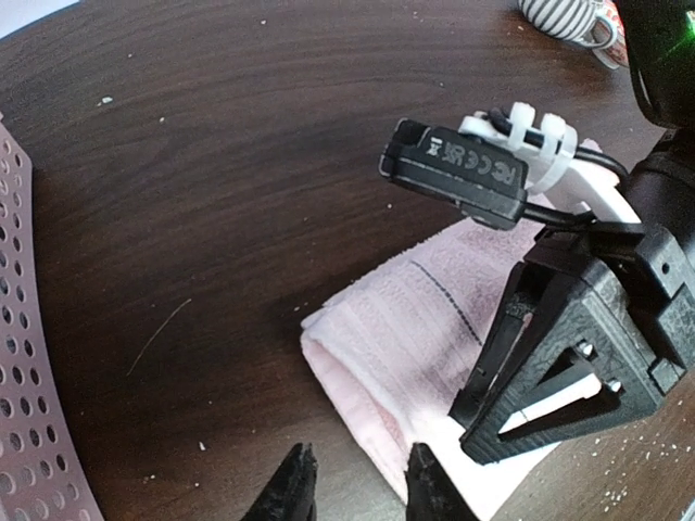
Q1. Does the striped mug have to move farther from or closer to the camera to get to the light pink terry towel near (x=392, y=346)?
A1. closer

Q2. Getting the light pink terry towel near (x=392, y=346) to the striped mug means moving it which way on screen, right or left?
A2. right

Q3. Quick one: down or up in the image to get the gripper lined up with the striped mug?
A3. up

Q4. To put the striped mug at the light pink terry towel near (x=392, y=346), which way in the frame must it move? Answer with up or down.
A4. down

